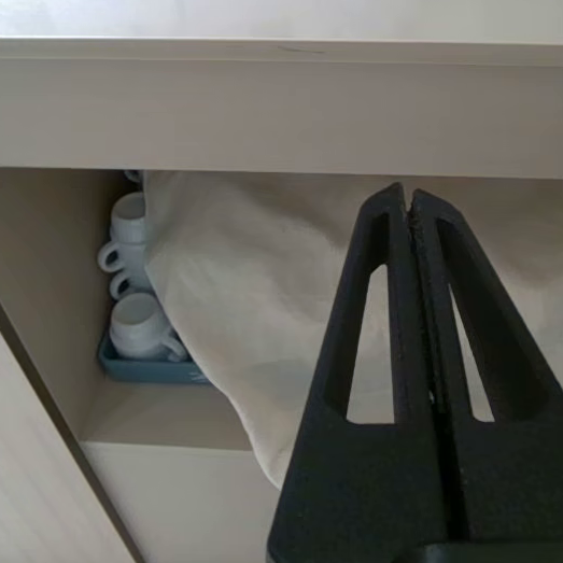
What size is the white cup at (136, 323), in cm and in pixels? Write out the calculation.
Physical span ≈ 8.2 cm
Opposite edges: (122, 299), (156, 359)
Apparent span = √((156 − 122)² + (359 − 299)²) = 69 px
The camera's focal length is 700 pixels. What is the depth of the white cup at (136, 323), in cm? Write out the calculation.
Depth = focal length × physical span ÷ apparent span = 700 × 8.2 ÷ 69 = 83.2 cm
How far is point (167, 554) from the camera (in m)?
0.995
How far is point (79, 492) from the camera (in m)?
0.857
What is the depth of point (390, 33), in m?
0.436
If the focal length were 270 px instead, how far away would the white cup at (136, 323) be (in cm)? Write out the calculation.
Depth = focal length × physical span ÷ apparent span = 270 × 8.2 ÷ 69 = 32.1 cm
